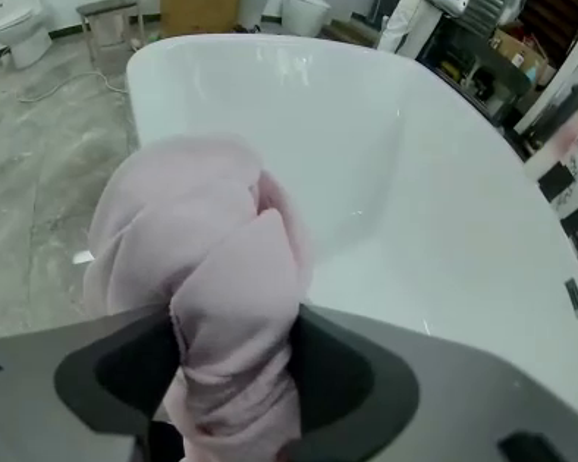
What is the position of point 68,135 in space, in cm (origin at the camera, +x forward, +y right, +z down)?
(66.4, -104.7, -43.8)

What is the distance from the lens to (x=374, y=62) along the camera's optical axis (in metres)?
0.41

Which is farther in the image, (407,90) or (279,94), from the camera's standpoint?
(407,90)

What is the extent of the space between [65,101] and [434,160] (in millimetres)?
1737

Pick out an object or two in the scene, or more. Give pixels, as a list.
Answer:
- cloth (203, 250)

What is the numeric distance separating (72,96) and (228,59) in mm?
1376

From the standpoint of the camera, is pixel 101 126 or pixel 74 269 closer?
pixel 74 269

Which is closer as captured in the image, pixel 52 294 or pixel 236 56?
pixel 236 56

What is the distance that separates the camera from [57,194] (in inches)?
22.35

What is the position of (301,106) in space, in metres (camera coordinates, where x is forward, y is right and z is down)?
(0.365, 0.030, -0.222)

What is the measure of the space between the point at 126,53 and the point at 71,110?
32.00 inches

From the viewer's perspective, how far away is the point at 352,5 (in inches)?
94.29

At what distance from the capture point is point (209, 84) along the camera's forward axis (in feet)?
0.84

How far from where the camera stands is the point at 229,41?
9.33 inches

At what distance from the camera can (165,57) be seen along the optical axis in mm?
198

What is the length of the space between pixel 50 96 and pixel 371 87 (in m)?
1.70

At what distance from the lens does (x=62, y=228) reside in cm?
53.9

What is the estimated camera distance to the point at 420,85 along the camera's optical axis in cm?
48.8
